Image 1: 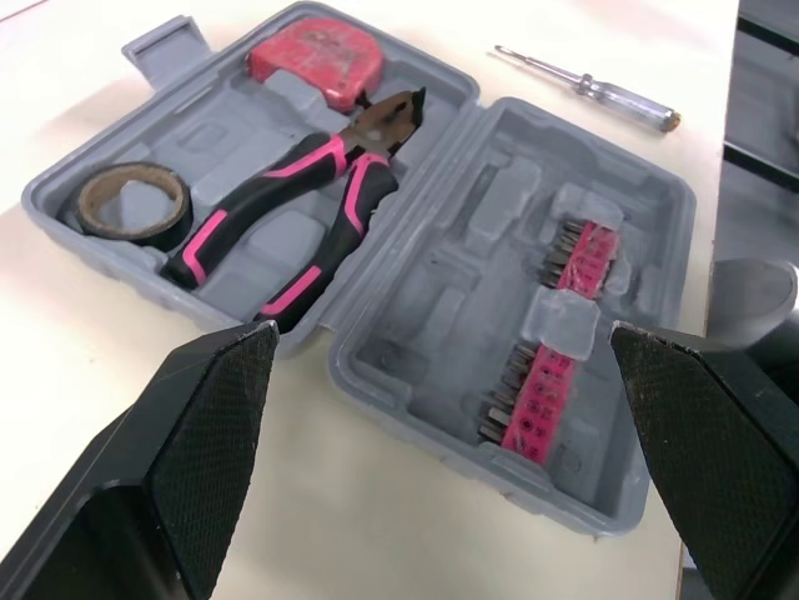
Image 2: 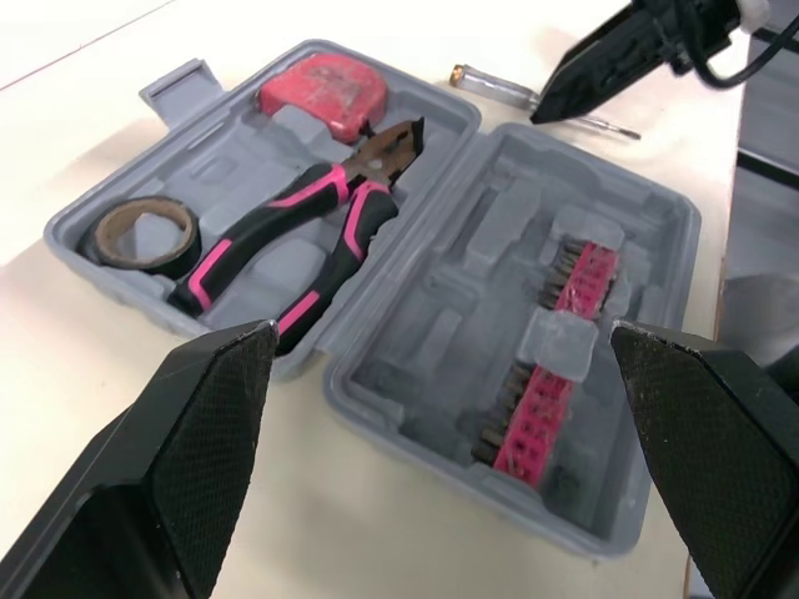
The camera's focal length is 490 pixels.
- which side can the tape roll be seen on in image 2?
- Left.
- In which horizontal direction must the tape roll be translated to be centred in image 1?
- Right.
